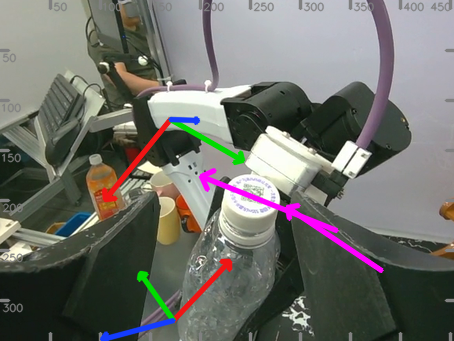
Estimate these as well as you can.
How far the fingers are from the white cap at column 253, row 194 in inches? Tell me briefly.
0.7 inches away.
